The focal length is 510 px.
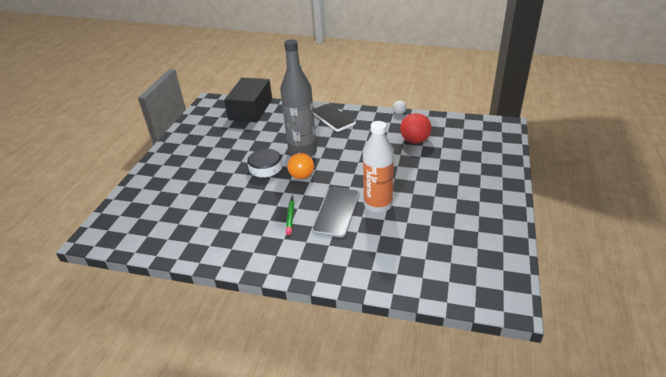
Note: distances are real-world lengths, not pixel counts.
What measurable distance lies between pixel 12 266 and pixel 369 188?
189.7 centimetres

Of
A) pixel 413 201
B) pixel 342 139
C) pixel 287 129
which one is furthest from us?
pixel 342 139

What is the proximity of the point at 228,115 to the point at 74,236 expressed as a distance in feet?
1.779

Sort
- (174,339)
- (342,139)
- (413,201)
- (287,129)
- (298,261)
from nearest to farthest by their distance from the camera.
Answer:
(298,261), (413,201), (287,129), (342,139), (174,339)

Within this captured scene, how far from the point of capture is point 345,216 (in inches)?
44.30

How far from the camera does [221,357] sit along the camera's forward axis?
1.823 m

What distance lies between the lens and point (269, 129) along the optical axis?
56.57 inches

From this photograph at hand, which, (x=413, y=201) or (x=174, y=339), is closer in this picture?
(x=413, y=201)

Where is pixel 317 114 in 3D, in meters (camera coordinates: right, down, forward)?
(-0.044, -0.215, 1.474)

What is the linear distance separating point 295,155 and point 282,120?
0.277m

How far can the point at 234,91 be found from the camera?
58.27 inches

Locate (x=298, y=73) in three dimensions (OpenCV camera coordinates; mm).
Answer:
(-82, -270, 1191)

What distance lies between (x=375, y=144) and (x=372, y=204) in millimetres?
152

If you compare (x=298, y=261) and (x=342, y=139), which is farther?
(x=342, y=139)

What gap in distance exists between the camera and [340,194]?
3.889ft

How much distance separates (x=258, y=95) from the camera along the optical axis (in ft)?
4.784

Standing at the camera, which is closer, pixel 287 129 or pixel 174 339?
pixel 287 129

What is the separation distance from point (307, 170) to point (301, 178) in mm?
29

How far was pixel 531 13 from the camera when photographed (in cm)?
199.7

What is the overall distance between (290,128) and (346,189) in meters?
0.216

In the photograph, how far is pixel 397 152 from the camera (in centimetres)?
131.8

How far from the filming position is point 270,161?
125.7 centimetres

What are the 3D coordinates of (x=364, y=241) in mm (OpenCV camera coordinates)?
(67, 112, 1073)
